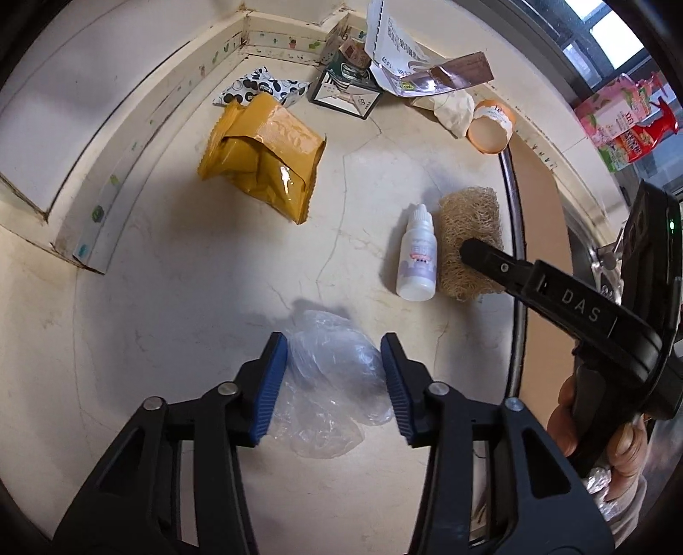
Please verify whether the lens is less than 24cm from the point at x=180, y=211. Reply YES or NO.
YES

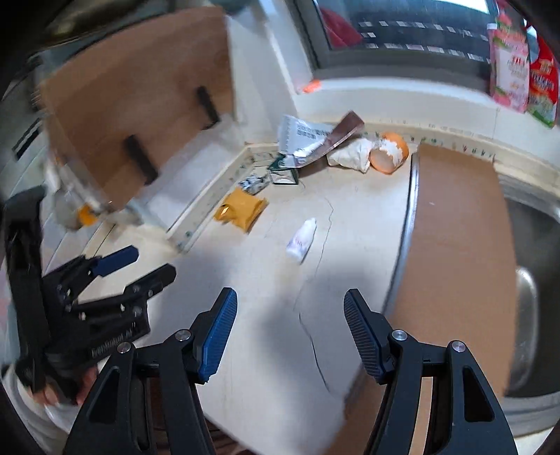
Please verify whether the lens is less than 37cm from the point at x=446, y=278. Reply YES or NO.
YES

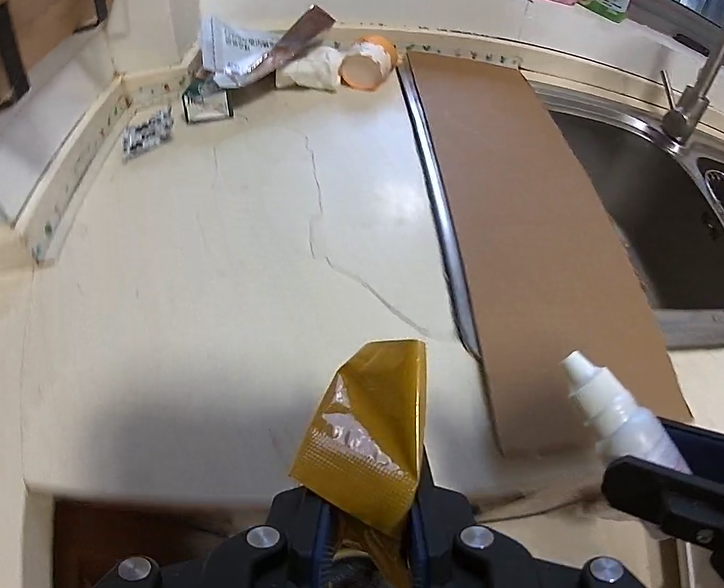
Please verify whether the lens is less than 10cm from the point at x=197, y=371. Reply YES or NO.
NO

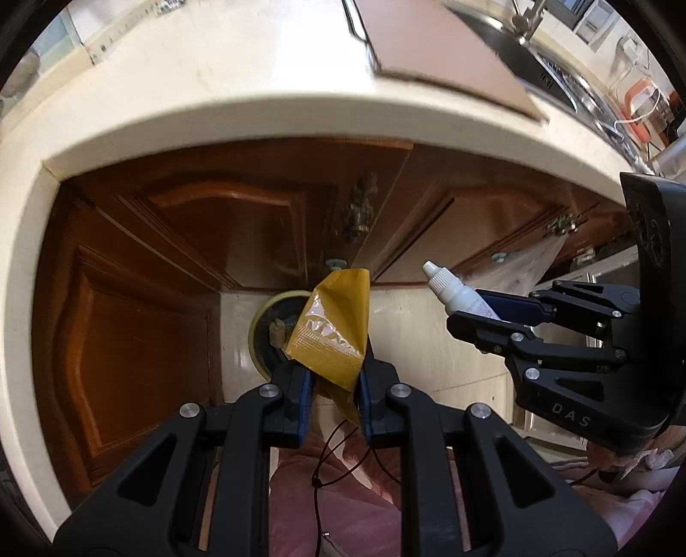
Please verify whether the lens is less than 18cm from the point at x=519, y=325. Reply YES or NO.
YES

